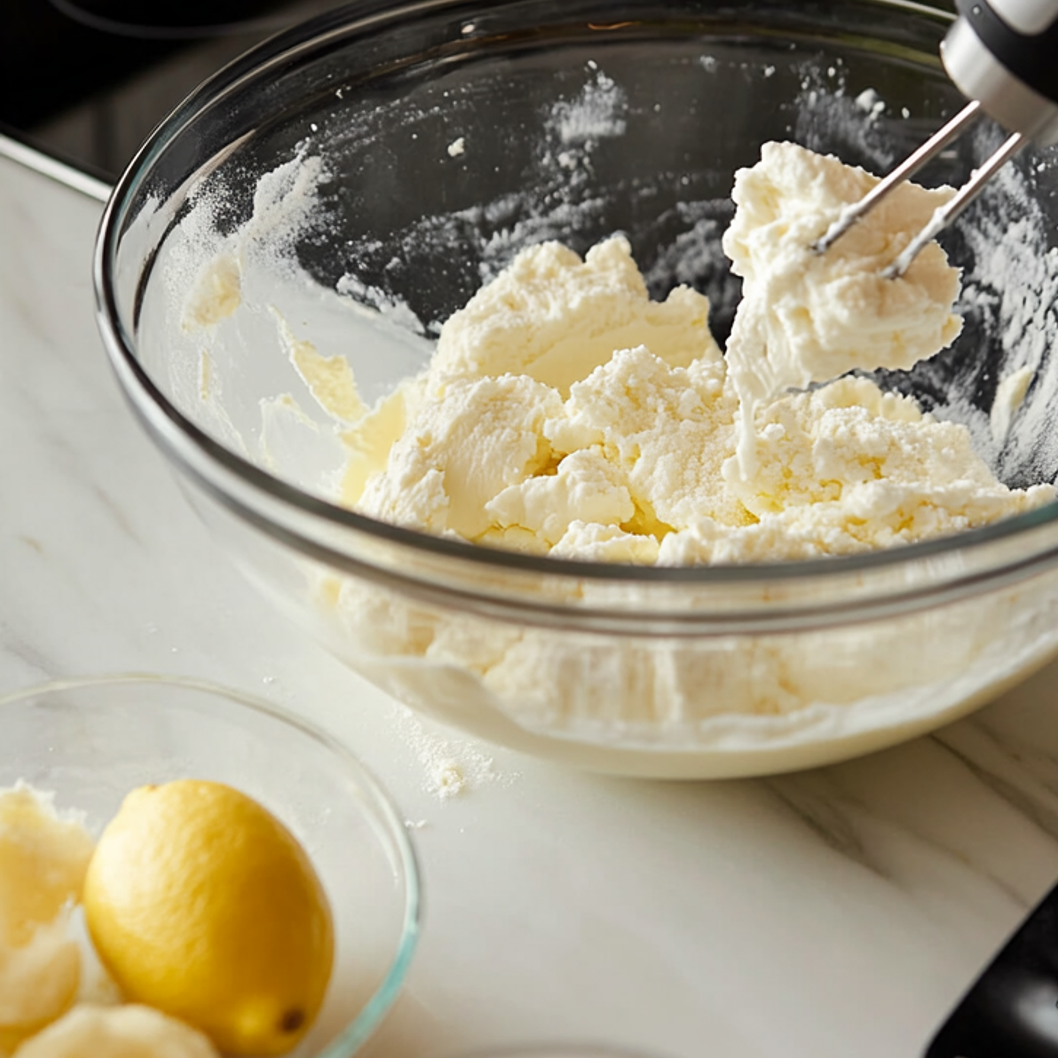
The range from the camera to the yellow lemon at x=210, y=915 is 618 mm.
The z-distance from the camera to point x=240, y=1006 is 613 mm.
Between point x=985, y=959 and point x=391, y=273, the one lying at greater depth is point x=391, y=273.
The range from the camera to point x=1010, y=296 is 800 mm.
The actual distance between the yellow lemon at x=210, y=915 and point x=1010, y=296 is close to 282 mm.
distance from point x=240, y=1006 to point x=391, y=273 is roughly 249 mm
